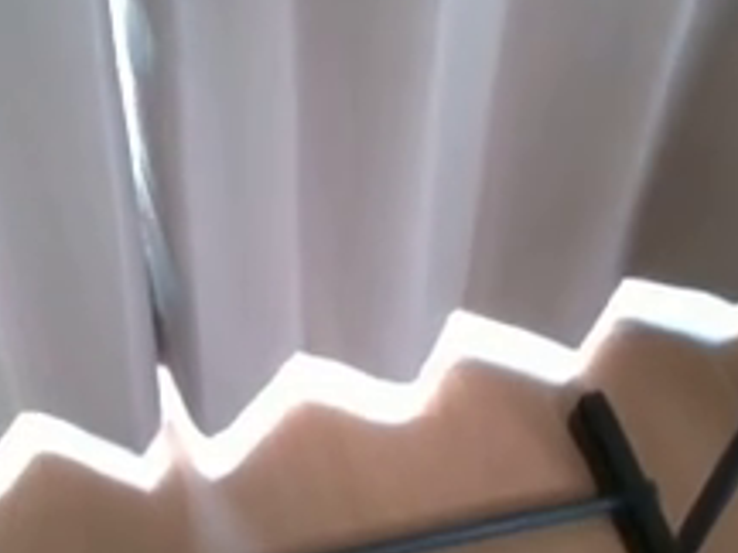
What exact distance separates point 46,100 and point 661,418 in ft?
2.351

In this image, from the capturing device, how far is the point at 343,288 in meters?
1.048

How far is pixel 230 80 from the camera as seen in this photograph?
2.666 feet

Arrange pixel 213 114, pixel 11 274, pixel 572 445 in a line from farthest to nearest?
pixel 572 445 > pixel 11 274 > pixel 213 114

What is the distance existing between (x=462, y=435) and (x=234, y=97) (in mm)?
480

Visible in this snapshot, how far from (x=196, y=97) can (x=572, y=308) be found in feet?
1.620

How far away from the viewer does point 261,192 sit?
3.004 ft

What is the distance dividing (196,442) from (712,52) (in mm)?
594

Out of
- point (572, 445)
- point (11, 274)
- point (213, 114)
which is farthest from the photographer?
point (572, 445)

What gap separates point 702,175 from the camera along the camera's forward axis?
3.564 ft

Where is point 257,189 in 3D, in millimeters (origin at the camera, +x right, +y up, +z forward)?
(-91, 70, 916)

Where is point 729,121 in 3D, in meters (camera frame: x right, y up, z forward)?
(0.318, 0.137, 1.033)

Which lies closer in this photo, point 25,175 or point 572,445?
point 25,175

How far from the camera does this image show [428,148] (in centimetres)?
89.5

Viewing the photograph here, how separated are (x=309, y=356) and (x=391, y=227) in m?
0.229

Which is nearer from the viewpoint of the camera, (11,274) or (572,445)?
(11,274)

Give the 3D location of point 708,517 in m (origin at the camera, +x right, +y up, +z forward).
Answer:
(0.281, -0.201, 0.935)

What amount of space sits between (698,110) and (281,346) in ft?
1.435

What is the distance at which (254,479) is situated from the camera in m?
1.104

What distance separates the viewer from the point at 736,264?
1.195 meters

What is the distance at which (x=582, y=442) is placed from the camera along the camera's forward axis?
114.2cm

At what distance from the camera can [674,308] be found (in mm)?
1250
